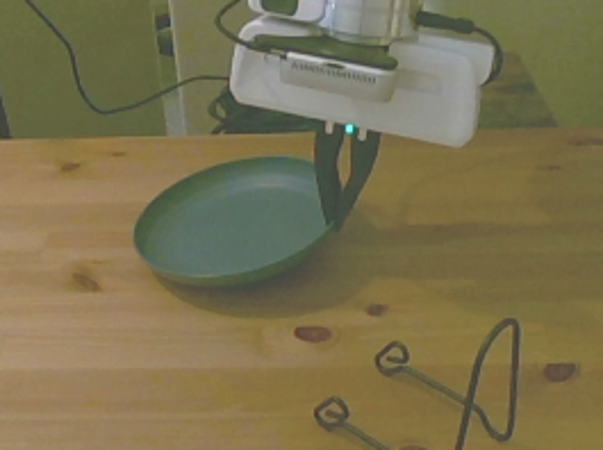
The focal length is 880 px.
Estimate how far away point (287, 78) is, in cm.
69.5
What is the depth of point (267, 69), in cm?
69.8
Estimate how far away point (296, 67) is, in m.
0.689
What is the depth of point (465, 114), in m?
0.655
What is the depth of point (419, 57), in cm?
65.1
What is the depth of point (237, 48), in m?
0.696
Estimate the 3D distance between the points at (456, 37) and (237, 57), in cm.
17.1
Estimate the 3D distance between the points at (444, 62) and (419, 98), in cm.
3.4
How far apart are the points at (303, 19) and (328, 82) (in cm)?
5.7
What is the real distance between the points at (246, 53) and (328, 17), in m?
0.085
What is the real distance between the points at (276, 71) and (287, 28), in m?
0.041
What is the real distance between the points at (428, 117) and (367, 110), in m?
0.048
